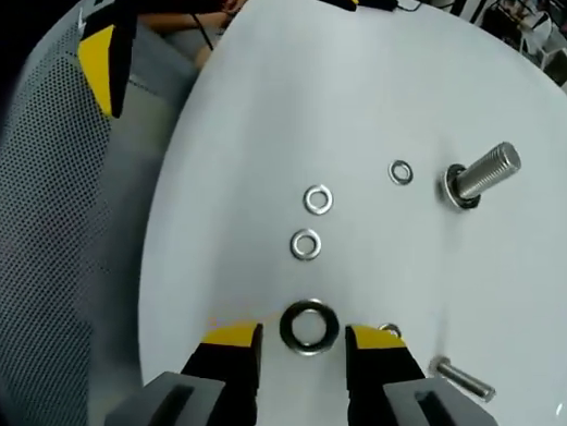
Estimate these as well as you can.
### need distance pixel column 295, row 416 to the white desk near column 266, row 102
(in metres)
About 0.234 metres

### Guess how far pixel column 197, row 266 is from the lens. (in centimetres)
About 14.3 centimetres

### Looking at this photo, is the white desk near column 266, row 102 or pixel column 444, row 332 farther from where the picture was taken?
The white desk near column 266, row 102

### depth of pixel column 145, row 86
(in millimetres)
About 168 millimetres

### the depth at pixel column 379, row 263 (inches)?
About 5.2 inches

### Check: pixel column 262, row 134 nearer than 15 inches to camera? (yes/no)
Yes

